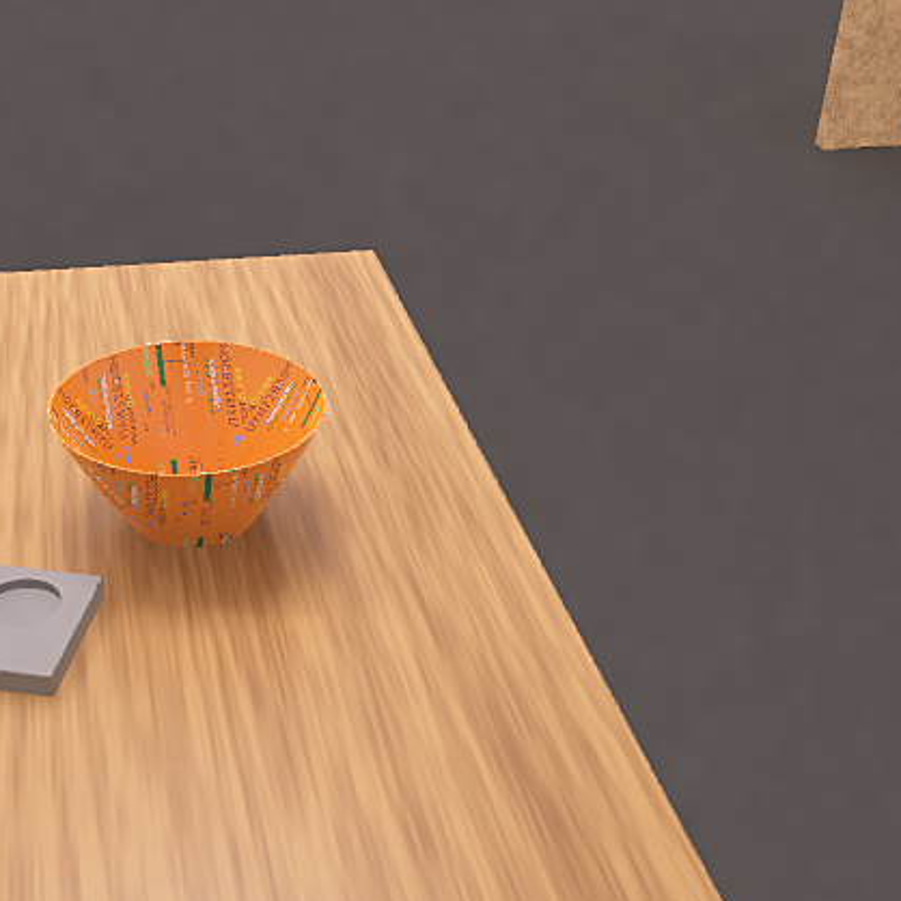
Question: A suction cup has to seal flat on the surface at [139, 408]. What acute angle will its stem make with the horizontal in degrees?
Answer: Approx. 29 deg

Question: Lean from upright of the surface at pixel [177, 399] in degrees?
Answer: Approx. 29 deg

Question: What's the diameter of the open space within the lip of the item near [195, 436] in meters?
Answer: Approx. 0.136 m

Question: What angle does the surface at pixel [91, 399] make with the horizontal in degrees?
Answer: Approx. 63 deg

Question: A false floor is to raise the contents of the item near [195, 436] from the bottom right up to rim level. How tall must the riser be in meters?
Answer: Approx. 0.062 m

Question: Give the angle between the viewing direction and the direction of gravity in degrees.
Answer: Approx. 59 deg

